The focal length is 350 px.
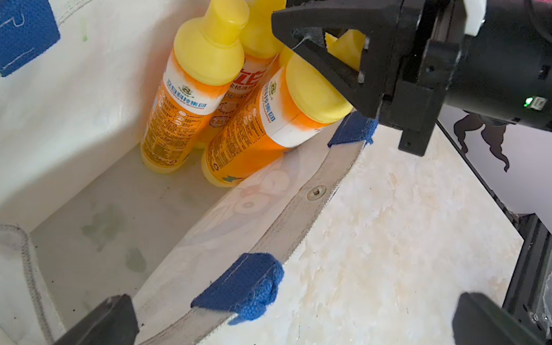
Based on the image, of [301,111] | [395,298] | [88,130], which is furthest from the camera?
[395,298]

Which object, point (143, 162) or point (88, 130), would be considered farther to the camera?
point (143, 162)

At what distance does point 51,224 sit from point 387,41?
0.35m

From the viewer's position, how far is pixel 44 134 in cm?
26.3

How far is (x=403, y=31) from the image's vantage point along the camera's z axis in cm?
14.8

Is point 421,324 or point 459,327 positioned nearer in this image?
point 459,327

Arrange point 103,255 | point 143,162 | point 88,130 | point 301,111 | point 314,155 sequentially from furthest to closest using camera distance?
point 143,162 → point 103,255 → point 88,130 → point 314,155 → point 301,111

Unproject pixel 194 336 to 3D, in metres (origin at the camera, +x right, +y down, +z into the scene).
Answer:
(-0.035, 0.067, 0.168)

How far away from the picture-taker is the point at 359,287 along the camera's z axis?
1.610 ft

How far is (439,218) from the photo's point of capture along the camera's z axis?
0.61m

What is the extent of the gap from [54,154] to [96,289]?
0.13 m

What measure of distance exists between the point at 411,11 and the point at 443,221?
54.6 centimetres

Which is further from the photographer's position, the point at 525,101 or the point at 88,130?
the point at 88,130

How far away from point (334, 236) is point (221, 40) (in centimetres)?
33.1

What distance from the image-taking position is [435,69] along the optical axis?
13.9 cm

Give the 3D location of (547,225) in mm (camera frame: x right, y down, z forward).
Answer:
(584, 102, 739)

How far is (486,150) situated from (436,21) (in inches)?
28.44

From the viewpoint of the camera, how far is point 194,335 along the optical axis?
16.9 cm

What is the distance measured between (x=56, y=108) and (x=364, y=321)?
418mm

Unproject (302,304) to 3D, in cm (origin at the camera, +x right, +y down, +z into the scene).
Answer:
(3.4, 14.5, 44.5)

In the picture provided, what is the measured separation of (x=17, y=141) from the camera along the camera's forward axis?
9.18 inches

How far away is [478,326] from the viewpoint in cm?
8.4

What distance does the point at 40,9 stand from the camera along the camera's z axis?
17.9 centimetres
